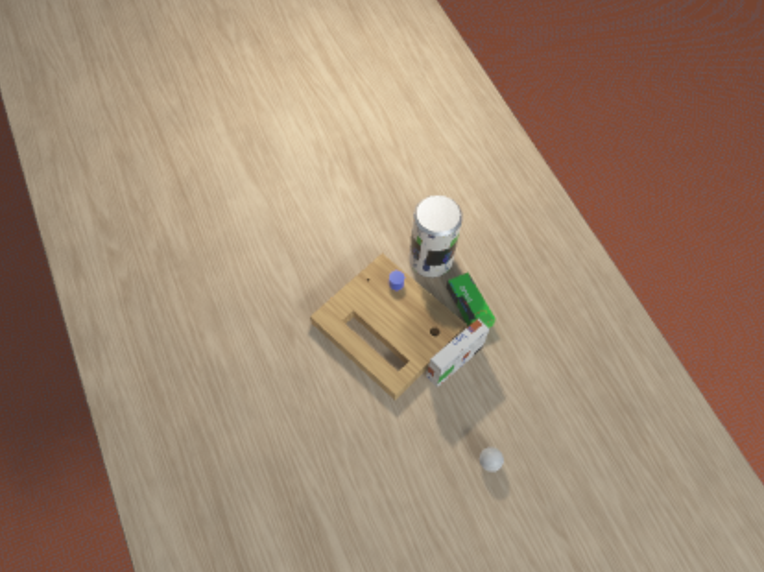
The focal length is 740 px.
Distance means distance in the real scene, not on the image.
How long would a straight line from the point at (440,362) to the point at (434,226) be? around 7.2 inches
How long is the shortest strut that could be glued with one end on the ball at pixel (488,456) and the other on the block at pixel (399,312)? around 5.2 inches
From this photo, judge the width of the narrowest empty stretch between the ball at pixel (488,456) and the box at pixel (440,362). around 4.2 inches
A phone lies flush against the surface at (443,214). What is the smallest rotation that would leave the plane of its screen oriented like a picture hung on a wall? around 90 deg
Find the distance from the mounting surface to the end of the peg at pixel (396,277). around 0.7 inches
